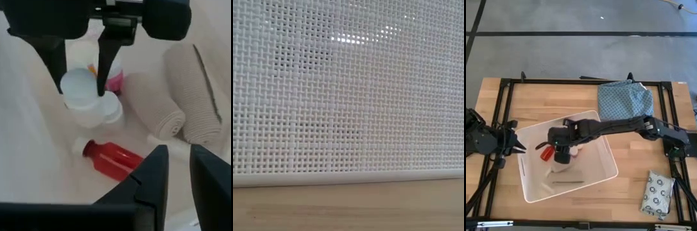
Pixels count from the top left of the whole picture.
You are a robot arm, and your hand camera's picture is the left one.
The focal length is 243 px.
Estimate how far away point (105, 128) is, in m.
0.367
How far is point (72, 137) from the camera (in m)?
0.361
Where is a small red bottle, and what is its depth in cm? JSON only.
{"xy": [114, 158], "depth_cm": 32.5}
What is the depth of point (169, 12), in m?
0.195
